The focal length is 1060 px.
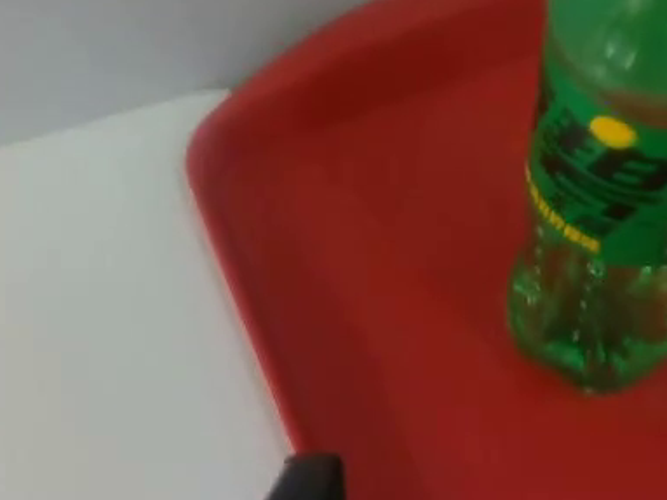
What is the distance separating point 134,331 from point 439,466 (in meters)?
0.124

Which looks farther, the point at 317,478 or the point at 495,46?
the point at 495,46

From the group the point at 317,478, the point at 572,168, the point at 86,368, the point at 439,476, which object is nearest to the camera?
the point at 317,478

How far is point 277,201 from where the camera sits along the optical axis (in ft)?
1.381

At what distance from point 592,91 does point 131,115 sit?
0.255m

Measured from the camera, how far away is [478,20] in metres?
0.432

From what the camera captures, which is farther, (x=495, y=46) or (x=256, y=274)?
(x=495, y=46)

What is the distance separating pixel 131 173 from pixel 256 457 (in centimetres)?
13.4

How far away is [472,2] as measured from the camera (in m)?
0.429

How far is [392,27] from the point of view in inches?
16.79

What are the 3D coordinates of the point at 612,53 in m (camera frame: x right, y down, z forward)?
(0.062, -0.044, 0.234)

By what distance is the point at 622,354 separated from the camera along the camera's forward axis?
1.146 ft

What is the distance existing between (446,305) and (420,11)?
4.81 inches

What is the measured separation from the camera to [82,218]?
1.405 feet

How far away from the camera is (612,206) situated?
0.879 ft

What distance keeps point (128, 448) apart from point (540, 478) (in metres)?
0.143

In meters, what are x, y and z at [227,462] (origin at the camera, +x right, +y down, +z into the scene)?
(-0.037, 0.074, 0.374)

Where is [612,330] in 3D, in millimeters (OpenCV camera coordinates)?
(88, 25, 335)

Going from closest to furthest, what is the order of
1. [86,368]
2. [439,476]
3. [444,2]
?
1. [439,476]
2. [86,368]
3. [444,2]

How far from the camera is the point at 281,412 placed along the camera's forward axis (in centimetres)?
36.3

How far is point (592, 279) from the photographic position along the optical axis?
12.13 inches

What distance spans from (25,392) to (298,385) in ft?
0.330
